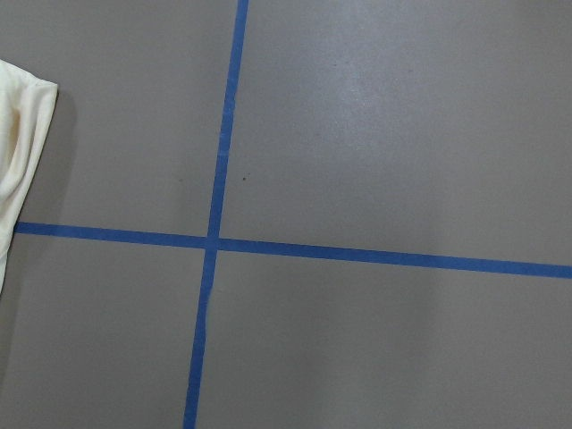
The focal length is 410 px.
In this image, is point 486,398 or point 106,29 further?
point 106,29

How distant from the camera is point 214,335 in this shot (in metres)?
0.332

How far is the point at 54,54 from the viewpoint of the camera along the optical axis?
38.3cm

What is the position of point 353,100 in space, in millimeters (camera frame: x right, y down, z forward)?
(58, -98, 360)

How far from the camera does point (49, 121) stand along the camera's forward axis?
369 mm

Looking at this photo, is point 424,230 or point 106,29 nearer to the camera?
point 424,230

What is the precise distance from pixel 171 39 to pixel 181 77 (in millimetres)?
39

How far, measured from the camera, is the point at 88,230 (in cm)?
35.2

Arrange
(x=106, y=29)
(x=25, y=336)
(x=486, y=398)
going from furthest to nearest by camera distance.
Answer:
(x=106, y=29) > (x=25, y=336) > (x=486, y=398)

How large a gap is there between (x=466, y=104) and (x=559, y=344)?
207 mm

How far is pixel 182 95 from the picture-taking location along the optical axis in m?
0.368

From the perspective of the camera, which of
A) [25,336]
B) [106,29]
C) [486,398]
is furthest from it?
[106,29]

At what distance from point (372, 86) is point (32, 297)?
1.114ft

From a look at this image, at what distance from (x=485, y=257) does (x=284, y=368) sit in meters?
0.184

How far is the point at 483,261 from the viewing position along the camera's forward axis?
0.332 meters

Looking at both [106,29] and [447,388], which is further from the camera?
[106,29]

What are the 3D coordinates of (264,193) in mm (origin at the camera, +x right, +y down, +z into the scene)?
(-19, -17, 350)

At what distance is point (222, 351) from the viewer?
329mm

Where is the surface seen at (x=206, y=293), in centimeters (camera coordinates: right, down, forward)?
(-6.6, 6.6, 33.8)

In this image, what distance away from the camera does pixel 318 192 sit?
1.140ft

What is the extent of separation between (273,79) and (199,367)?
25.1 cm

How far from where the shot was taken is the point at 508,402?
0.314m

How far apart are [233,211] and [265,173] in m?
0.042
